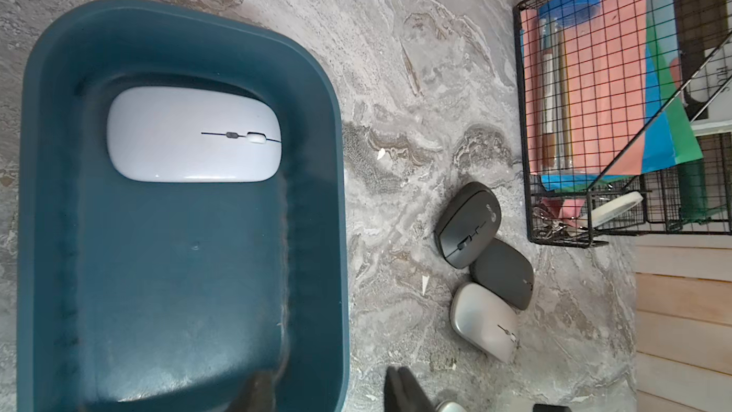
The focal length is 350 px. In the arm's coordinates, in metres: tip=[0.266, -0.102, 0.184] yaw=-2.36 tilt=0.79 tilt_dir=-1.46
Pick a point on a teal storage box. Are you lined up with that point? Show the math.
Teal storage box: at (183, 273)
Going straight down, the gripper lands at: (194, 287)
Error right in the picture ≈ -0.007 m
Error up in the picture ≈ 0.010 m
Picture right, in the arm's axes = (cos(yaw), sin(yaw)) = (cos(-2.36), sin(-2.36)) = (-0.710, -0.704)
Picture up, in the arm's axes = (-sin(yaw), cos(yaw)) = (0.704, -0.710)
Move = error right · picture right + error up · picture up = -0.007 · (-0.710, -0.704) + 0.010 · (0.704, -0.710) = (0.012, -0.002) m
Target = tip + move = (0.266, -0.102) + (0.012, -0.002) = (0.278, -0.104) m
Distance to move = √(0.012² + (-0.002)²) = 0.012 m
Lined up (within 0.02 m)? 0.012 < 0.02, so yes
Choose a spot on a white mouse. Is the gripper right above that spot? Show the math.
White mouse: at (193, 135)
Going straight down, the gripper lands at: (194, 287)
Error right in the picture ≈ -0.010 m
Error up in the picture ≈ 0.093 m
Picture right, in the arm's axes = (cos(yaw), sin(yaw)) = (cos(-2.36), sin(-2.36)) = (-0.710, -0.704)
Picture up, in the arm's axes = (-sin(yaw), cos(yaw)) = (0.704, -0.710)
Move = error right · picture right + error up · picture up = -0.010 · (-0.710, -0.704) + 0.093 · (0.704, -0.710) = (0.073, -0.059) m
Target = tip + move = (0.266, -0.102) + (0.073, -0.059) = (0.339, -0.161) m
Distance to move = √(0.073² + (-0.059)²) = 0.094 m
Lined up (within 0.02 m)? 0.094 ≥ 0.02, so no
